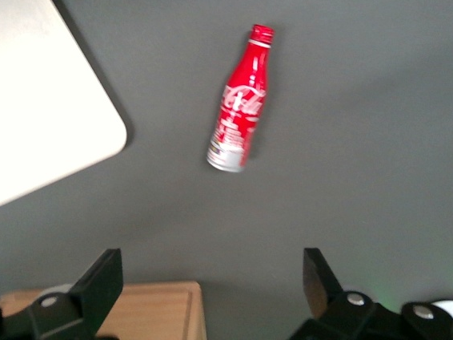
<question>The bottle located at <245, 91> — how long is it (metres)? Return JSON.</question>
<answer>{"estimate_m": 0.184}</answer>
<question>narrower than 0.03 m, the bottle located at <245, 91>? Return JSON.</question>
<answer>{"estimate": false}</answer>
